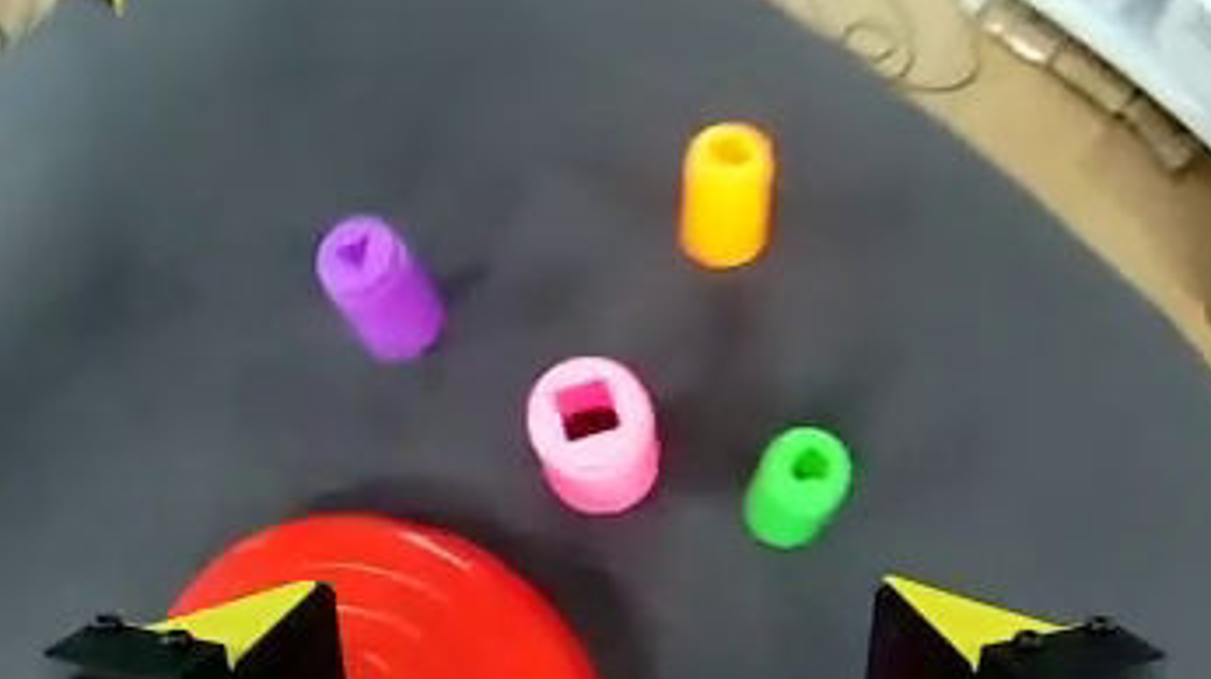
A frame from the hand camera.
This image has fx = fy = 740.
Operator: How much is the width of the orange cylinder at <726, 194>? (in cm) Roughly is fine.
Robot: About 3 cm across.
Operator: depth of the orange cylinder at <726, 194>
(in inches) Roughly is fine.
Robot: Approximately 10 in.
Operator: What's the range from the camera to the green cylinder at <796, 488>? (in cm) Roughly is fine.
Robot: Estimated at 21 cm.
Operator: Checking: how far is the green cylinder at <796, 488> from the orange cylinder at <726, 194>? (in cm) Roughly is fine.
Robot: Just about 11 cm.
